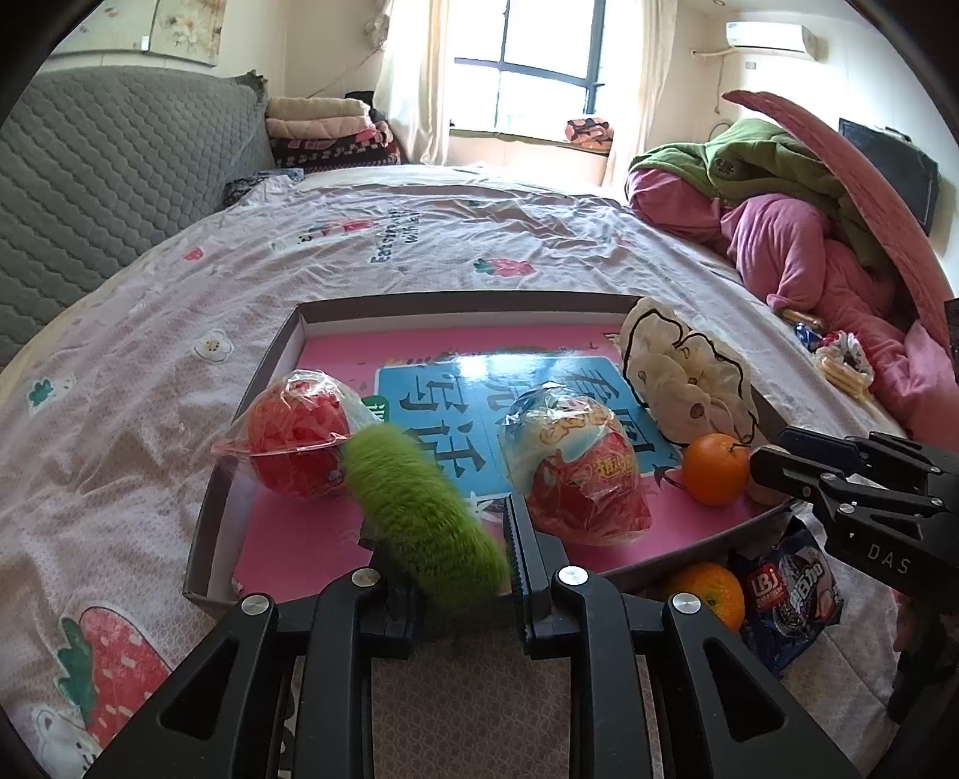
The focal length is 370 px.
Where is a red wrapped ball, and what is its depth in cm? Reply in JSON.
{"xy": [297, 441], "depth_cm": 12.1}
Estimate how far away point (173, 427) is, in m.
0.18
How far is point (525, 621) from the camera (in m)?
0.07
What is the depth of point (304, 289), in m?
0.33
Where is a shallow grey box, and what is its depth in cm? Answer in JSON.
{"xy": [204, 530], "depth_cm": 10.7}
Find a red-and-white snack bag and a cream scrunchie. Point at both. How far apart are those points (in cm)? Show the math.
Red-and-white snack bag: at (585, 474), depth ≈ 12.0 cm
Cream scrunchie: at (684, 378), depth ≈ 18.2 cm
Offset in the image plane ≈ 8.9 cm
Depth offset = 18.2 - 12.0 = 6.2 cm
Straight-line distance = sqrt(offset in the image plane^2 + depth offset^2) = sqrt(8.9^2 + 6.2^2) = 10.8 cm
